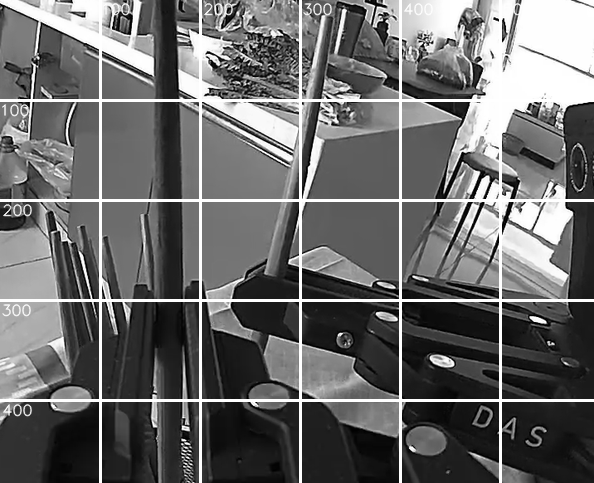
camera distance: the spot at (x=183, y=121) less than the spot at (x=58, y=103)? yes
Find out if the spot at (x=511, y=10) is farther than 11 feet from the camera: yes
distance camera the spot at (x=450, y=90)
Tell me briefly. Close to 7.6 feet.
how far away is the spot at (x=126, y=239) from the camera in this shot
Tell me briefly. Somewhere near 4.3 feet.
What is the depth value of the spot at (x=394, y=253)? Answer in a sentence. That's 4.2 feet.
